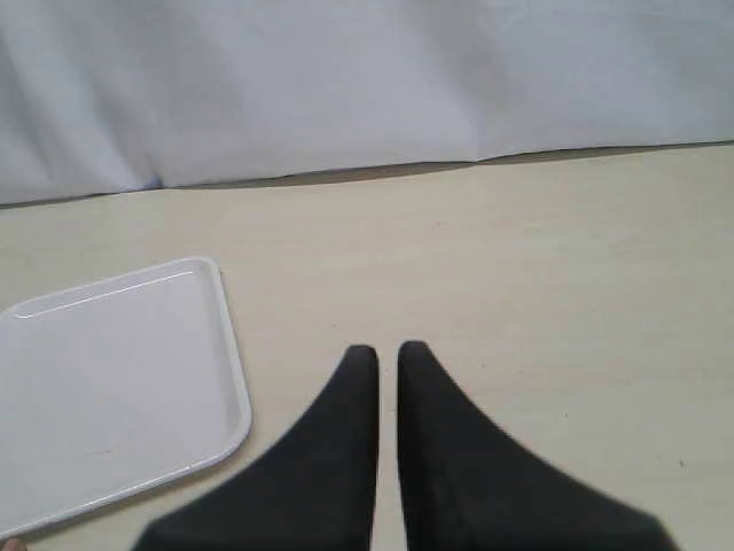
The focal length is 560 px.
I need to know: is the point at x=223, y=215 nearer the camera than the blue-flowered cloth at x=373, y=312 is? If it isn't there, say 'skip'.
skip
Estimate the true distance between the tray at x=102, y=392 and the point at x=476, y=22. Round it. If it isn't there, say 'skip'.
50 centimetres
